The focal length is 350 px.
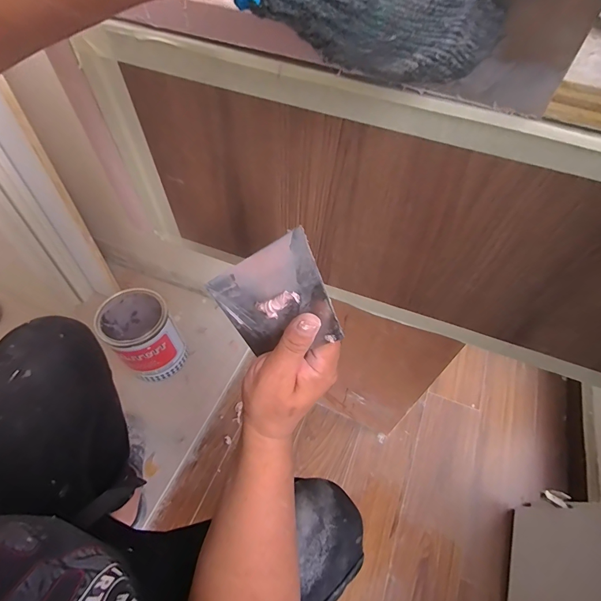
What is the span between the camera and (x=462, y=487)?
82.9cm

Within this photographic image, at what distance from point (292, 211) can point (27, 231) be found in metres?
0.930

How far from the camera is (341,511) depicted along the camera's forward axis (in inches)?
15.29

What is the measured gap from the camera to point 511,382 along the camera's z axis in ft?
3.224

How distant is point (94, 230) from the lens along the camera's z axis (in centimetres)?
101.9

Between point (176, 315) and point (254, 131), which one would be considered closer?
point (254, 131)

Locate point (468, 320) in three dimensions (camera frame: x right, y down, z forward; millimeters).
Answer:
(175, 22, 355)

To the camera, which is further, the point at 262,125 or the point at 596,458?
the point at 596,458

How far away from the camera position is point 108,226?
3.325 ft

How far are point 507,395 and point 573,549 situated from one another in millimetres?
385

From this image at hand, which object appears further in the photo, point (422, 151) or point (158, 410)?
point (158, 410)

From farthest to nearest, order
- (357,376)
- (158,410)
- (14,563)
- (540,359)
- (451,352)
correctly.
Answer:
(158,410)
(357,376)
(451,352)
(540,359)
(14,563)

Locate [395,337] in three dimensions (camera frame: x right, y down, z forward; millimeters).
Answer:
(152, 59, 545)

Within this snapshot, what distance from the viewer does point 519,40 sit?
17.4cm

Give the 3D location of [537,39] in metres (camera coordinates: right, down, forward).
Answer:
(0.115, -0.126, 0.171)

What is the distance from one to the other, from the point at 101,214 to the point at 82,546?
0.851 m

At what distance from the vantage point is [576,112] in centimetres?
20.1

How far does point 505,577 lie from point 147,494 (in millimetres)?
823

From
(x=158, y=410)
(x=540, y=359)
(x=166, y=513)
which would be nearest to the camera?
(x=540, y=359)

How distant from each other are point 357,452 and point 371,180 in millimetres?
770

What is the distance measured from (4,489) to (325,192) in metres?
0.512

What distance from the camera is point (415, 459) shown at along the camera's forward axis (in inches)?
33.59

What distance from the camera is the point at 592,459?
77.9cm
